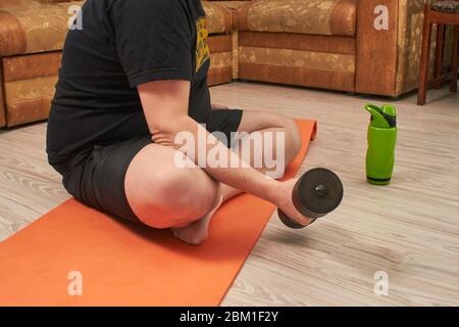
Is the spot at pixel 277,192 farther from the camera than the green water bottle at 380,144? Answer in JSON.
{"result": false}
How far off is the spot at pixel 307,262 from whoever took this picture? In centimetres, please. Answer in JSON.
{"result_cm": 220.0}
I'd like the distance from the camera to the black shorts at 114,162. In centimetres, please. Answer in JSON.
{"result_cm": 226.1}
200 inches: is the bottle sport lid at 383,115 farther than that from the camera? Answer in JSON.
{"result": false}
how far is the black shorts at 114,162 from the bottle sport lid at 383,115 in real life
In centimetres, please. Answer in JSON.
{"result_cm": 87.8}
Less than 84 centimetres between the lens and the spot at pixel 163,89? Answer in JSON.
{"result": false}
